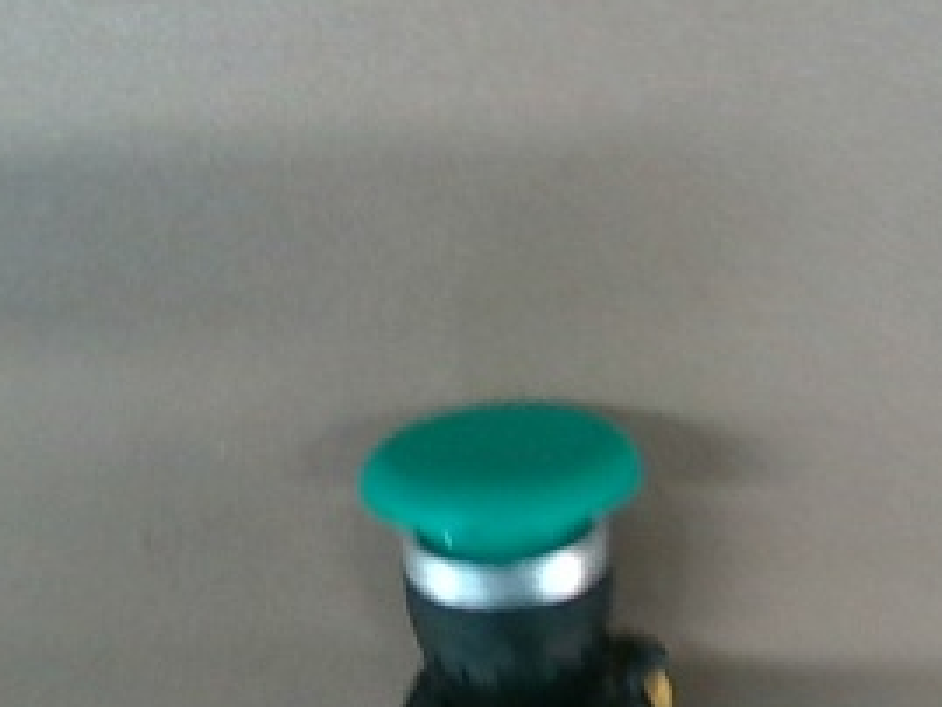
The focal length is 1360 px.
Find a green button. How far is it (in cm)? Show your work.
Location: (488, 484)
Opposite edges: (362, 483), (639, 483)
Span in the image = 639 - 362 = 277 px
Actual span ≈ 3.7 cm
Depth = focal length · actual span / span in the image = 1360 · 3.7 / 277 = 18.2 cm
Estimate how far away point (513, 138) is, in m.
0.20
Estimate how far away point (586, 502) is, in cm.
17.9
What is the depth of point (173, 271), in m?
0.21
